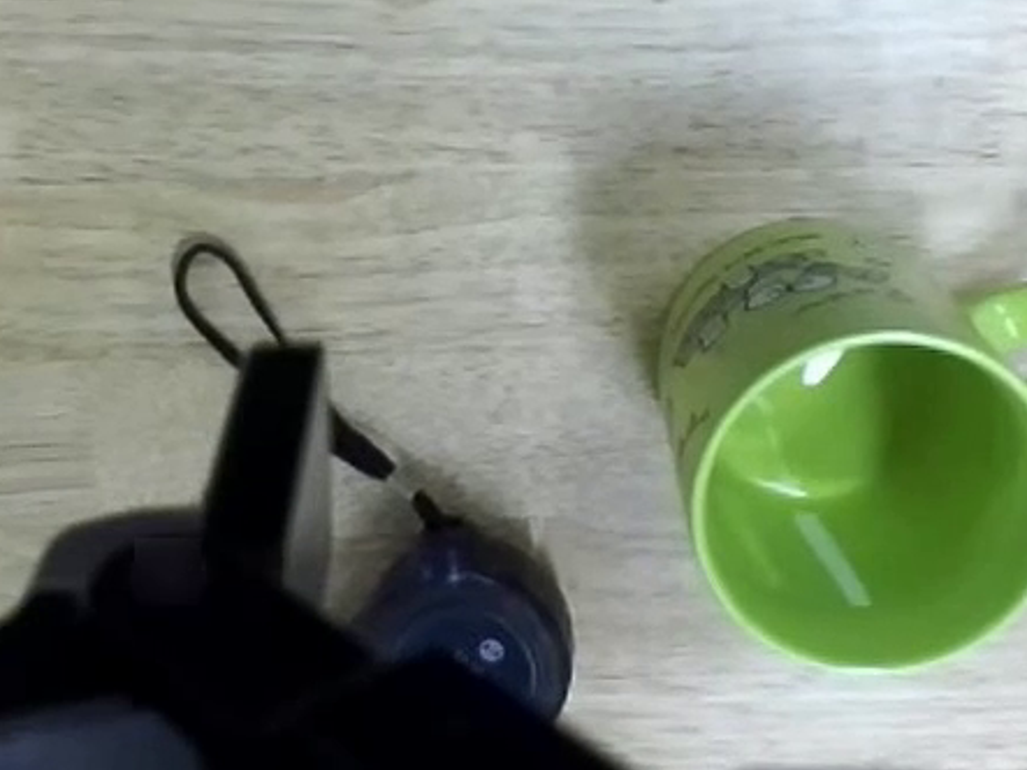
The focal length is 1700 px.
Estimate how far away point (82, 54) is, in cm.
45.7
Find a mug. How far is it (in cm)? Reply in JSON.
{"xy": [872, 446], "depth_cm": 47.4}
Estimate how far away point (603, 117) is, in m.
0.46
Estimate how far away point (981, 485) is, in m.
0.42
